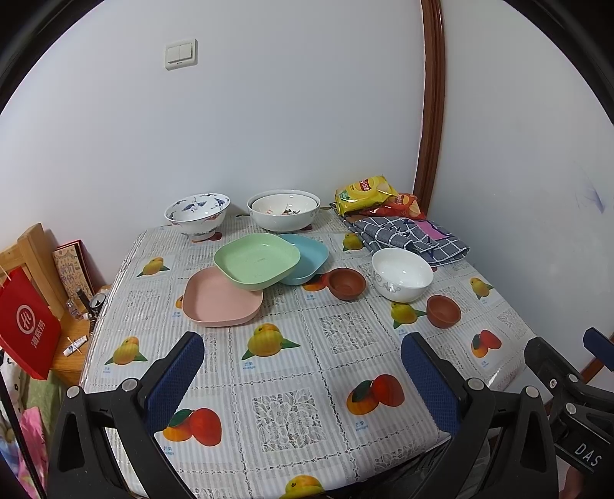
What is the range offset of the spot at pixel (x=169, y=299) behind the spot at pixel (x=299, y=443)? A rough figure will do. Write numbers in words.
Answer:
Eighteen centimetres.
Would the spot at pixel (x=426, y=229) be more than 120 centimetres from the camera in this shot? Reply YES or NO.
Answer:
NO.
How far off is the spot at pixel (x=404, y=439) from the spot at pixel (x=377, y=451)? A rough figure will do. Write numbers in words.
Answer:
Four centimetres.
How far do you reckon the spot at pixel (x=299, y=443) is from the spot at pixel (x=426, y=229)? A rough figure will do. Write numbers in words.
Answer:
Fifty-eight centimetres.
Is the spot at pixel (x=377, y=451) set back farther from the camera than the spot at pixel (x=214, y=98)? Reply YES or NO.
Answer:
NO.
